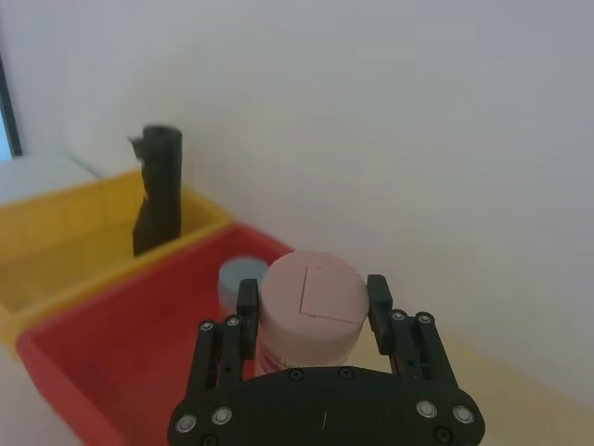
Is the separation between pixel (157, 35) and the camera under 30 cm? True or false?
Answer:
false
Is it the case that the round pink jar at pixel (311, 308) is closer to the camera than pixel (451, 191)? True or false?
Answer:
true
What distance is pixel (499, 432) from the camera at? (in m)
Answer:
about 0.316 m
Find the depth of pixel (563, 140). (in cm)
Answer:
about 23.2 cm
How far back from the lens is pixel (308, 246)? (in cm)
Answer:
about 40.2 cm
